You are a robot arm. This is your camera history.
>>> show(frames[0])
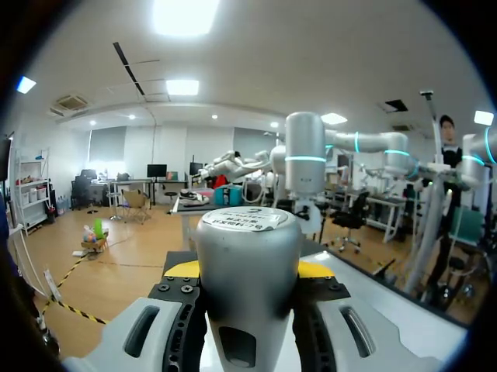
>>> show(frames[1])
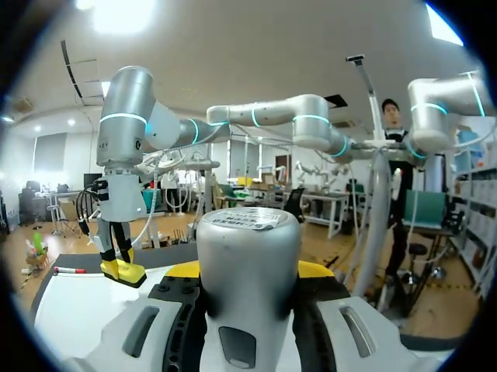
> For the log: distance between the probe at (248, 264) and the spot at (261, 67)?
2.59m.
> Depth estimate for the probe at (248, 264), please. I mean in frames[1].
0.06m.
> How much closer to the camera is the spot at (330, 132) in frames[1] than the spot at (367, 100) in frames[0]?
1.73m.
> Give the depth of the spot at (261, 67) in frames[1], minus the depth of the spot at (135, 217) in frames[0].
-1.13m.
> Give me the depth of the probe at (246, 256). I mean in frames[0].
0.06m.
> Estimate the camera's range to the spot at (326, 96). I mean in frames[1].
2.50m.
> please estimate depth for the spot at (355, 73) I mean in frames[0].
1.55m.
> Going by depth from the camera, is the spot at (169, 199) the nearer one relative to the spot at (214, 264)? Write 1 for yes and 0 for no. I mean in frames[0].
0
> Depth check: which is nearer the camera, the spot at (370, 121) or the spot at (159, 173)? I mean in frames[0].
The spot at (370, 121).
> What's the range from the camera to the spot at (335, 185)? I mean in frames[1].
4.44m.
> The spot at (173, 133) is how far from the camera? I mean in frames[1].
0.33m.
